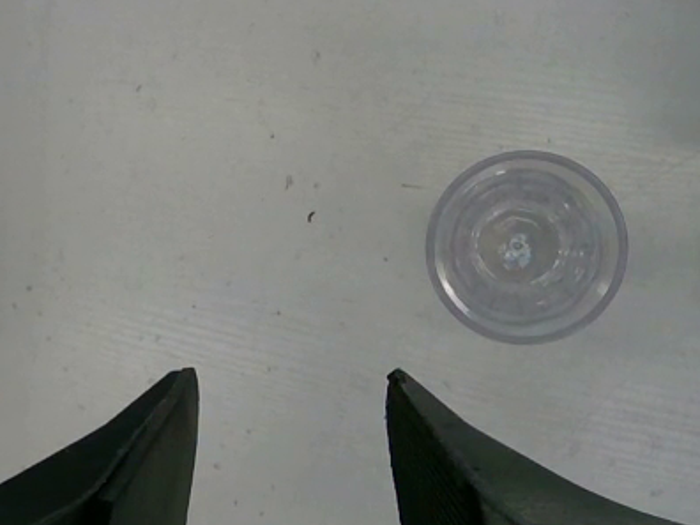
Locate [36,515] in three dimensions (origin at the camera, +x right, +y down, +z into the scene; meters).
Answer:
(-0.034, 0.027, 0.072)

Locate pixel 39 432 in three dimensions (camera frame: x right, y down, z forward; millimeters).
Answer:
(-185, 101, 398)

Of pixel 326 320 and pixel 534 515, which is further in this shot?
pixel 326 320

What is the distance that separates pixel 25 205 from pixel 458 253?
249 mm

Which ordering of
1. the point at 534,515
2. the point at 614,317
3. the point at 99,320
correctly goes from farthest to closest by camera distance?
the point at 99,320 → the point at 614,317 → the point at 534,515

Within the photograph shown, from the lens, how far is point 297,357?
1.181 feet

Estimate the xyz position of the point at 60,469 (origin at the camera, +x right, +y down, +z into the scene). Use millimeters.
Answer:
(-38, 27, 88)

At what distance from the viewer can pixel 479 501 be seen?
80 millimetres

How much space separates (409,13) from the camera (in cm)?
34.0

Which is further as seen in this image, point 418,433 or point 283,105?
point 283,105

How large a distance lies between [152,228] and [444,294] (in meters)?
0.161

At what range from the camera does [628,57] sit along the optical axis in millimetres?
320

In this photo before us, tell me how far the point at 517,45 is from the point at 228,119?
0.147m

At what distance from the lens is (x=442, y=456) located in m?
0.096

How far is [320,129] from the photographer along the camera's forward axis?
1.155 feet

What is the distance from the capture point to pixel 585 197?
1.065ft

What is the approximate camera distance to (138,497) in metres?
0.091

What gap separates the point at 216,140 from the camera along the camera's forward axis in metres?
0.365

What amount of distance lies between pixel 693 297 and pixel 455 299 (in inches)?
4.08

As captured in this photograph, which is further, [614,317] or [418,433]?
[614,317]

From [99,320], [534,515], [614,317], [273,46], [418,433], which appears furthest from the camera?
[99,320]

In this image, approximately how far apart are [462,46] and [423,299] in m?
0.122

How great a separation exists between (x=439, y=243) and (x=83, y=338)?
208 mm
